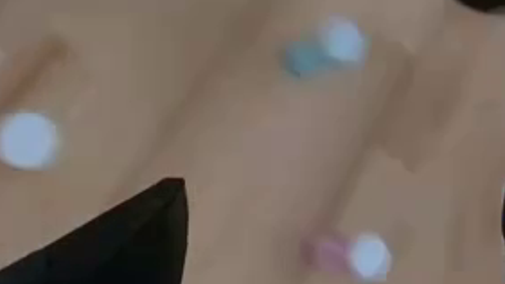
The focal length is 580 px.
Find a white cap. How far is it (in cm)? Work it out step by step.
Position in the image: (26, 139)
Opposite edges: (25, 112), (25, 168)
Span in the image = 168 - 112 = 56 px
Physical span ~ 2.6 cm
Depth = focal length * physical span / span in the image = 580 * 2.6 / 56 = 26.9 cm
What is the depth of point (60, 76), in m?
0.336
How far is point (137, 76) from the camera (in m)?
0.358
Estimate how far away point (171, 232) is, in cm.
9.5
